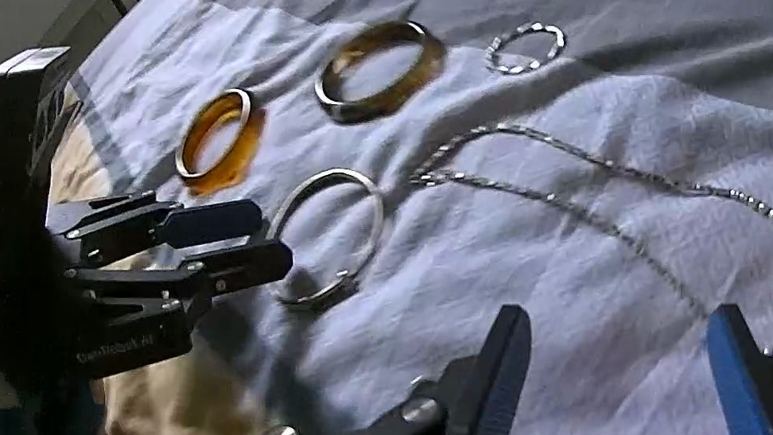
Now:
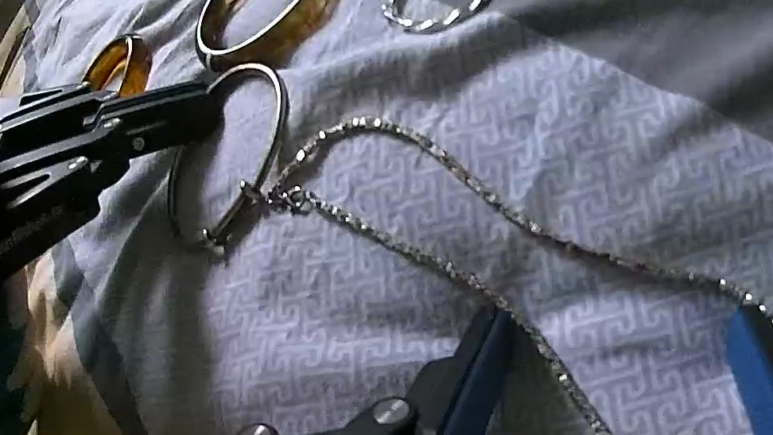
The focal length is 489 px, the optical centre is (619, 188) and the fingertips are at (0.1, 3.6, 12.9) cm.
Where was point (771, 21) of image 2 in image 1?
[741, 45]
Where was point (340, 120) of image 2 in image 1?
[467, 128]
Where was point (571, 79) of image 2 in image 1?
[621, 88]
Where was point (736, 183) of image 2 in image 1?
[730, 127]
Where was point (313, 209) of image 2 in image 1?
[450, 181]
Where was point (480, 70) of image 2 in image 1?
[564, 91]
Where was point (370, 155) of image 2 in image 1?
[492, 145]
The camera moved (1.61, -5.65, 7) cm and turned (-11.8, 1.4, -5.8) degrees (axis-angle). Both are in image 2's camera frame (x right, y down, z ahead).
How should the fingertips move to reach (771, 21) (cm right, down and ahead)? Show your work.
Match in image 1: (741, 45)
Lens distortion: large, but it mostly cancels out here
Without the rotation = (741, 45) rotated by (11.8, -1.4, 5.8) degrees = (758, -57)
Shift in y = -57 - 21 = -78 px
Pixels from centre = -57 - 188 = -245 px
Depth = (focal length * move down - pixels from centre * move ahead) / shift = (489 * (-5.65) - (-245) * 7) / (-78) = (-2762.85 - (-1715)) / (-78) = -1047.85 / (-78) = 13.4 cm
Right of the camera: about 4.5 cm
Down from the camera: about -4.9 cm
Offset = (right, down, depth) - fingertips = (4.5, -4.9, 13.4) - (0.1, 3.6, 12.9) = (4.4, -8.5, 0.5) cm
Between the fingers? no
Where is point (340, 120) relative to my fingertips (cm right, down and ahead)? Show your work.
Match in image 1: (467, 128)
Lens distortion: too large to triangulate
Depth by eye: about 12.8 cm
Right of the camera: about -8.3 cm
Down from the camera: about -2.0 cm
Offset = (right, down, depth) - fingertips = (-8.3, -2.0, 12.8) - (0.1, 3.6, 12.9) = (-8.4, -5.6, -0.1) cm
Between the fingers? no
